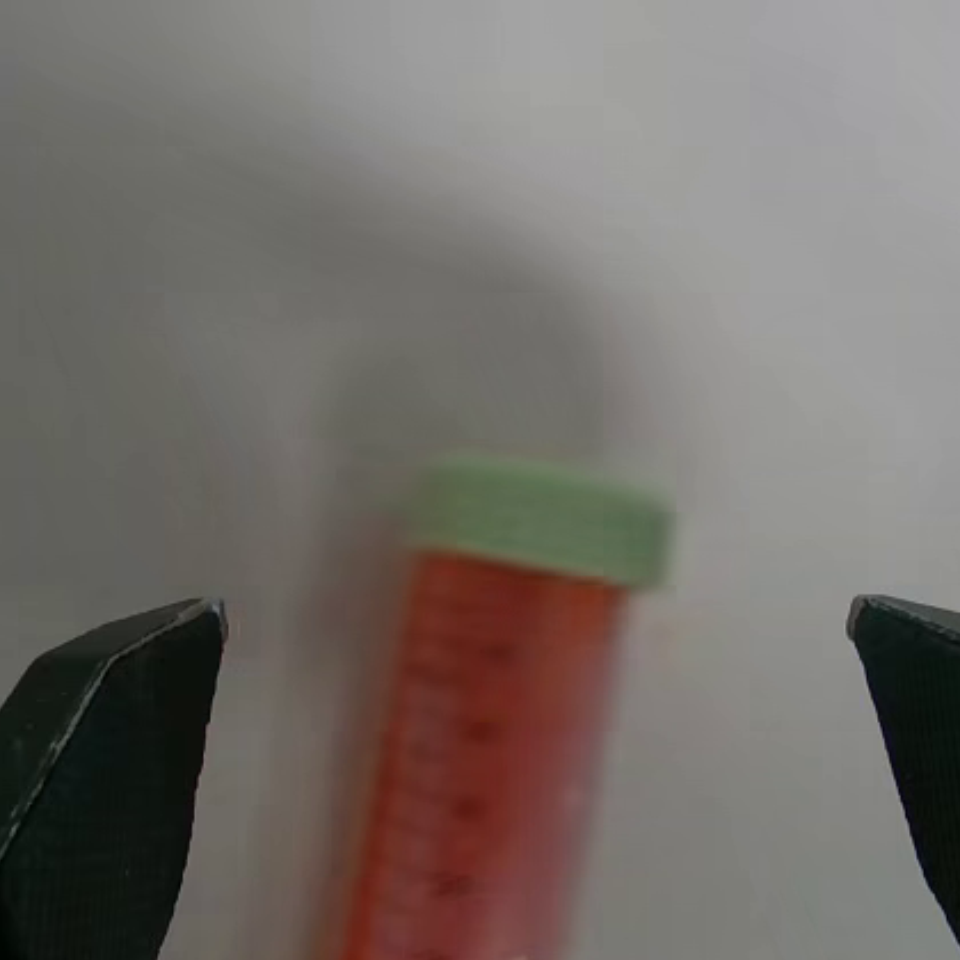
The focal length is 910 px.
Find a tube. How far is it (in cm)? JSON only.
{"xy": [469, 846], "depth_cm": 11.5}
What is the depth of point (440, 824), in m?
0.115
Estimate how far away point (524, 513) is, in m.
0.116
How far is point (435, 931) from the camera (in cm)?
11.4
